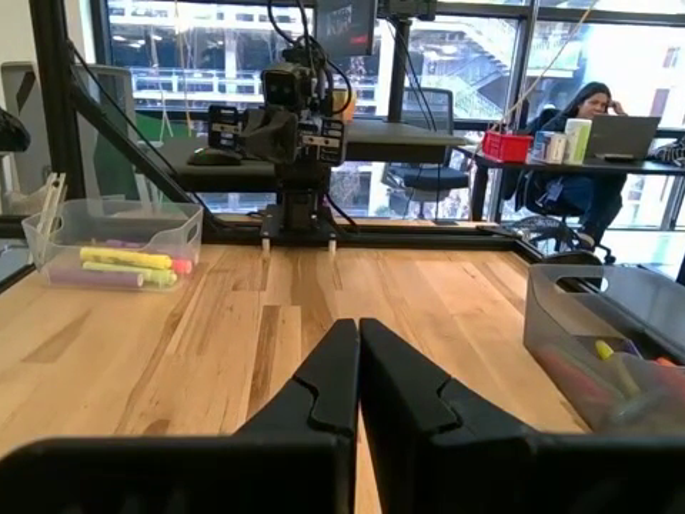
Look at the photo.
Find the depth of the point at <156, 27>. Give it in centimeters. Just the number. 324.2
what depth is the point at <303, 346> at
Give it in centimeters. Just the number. 46.5
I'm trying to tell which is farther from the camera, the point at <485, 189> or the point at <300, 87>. point at <485, 189>
